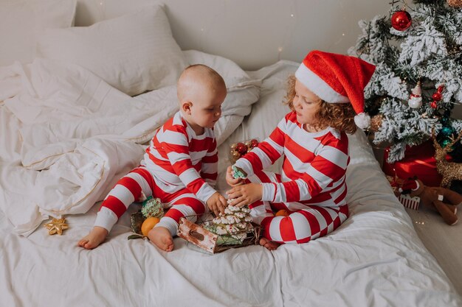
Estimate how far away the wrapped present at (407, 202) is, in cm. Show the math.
Edges: (398, 198), (419, 203)
Real size: about 9.9 cm
Size in pixels = sqrt((419 - 398)^2 + (203 - 198)^2) = 22 px
Focal length: about 420 px
Distance from the camera = focal length * real size / size in pixels = 420 * 9.9 / 22 = 189.0 cm
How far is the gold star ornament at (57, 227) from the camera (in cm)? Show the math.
Edges: (43, 226), (68, 226)
Real size: about 7.6 cm
Size in pixels = 68 - 43 = 25 px
Distance from the camera = focal length * real size / size in pixels = 420 * 7.6 / 25 = 127.7 cm
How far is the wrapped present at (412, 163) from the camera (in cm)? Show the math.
Edges: (382, 162), (436, 162)
Real size: about 24.8 cm
Size in pixels = 436 - 382 = 54 px
Distance from the camera = focal length * real size / size in pixels = 420 * 24.8 / 54 = 192.9 cm
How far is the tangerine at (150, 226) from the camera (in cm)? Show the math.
Edges: (158, 217), (143, 235)
Real size: about 7.5 cm
Size in pixels = sqrt((158 - 143)^2 + (235 - 217)^2) = 23 px
Distance from the camera = focal length * real size / size in pixels = 420 * 7.5 / 23 = 137.0 cm
